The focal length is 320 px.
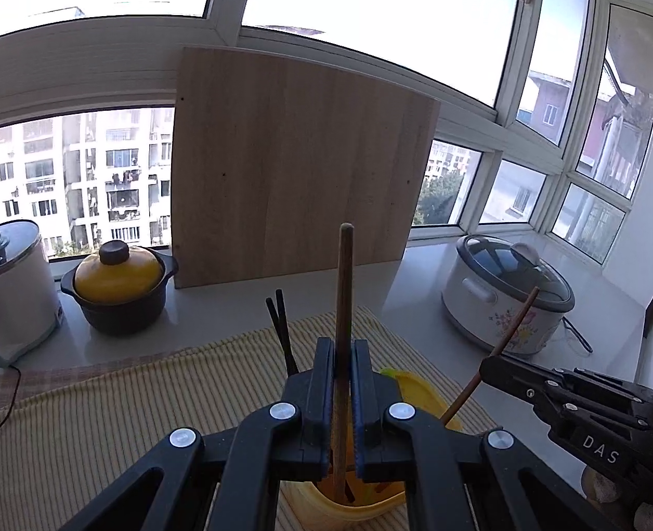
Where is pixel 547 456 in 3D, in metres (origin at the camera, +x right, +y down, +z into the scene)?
(0.337, 0.296, 0.341)

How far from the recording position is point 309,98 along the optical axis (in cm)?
49.9

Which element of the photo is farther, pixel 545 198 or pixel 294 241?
pixel 545 198

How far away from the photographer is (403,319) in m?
0.605

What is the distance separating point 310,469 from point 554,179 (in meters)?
1.806

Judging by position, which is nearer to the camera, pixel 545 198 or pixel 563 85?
pixel 563 85

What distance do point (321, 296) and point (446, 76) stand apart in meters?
0.691

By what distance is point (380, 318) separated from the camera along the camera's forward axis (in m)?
0.594

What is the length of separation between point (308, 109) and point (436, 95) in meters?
0.418

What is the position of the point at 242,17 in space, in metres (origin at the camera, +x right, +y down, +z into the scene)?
(-0.144, -0.406, 0.398)

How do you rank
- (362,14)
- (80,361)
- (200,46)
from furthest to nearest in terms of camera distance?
(362,14) → (200,46) → (80,361)

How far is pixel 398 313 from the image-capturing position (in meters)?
0.617

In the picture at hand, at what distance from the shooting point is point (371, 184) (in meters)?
0.658

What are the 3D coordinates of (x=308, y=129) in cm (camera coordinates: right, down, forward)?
(-3.3, -23.9, 52.8)

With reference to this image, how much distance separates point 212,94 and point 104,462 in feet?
1.687

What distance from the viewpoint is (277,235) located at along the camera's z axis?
603 mm

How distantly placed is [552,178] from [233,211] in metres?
1.598

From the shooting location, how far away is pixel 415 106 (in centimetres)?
61.4

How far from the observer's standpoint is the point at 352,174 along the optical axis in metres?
0.622

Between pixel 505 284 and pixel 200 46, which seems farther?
pixel 505 284

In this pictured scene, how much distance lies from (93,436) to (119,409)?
0.175 feet

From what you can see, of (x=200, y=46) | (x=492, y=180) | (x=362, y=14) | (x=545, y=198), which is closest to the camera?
(x=200, y=46)

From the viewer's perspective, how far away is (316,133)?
0.540 meters
